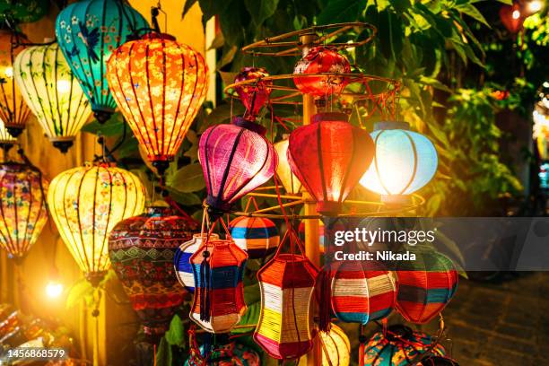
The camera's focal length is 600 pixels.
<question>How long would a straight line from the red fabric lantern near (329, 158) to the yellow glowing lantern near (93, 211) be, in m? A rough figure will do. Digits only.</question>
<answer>1.0</answer>
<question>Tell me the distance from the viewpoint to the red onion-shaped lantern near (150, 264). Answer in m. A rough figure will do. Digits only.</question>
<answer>1.6</answer>
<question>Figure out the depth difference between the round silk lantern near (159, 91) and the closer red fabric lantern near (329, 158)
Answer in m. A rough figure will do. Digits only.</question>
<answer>0.5</answer>
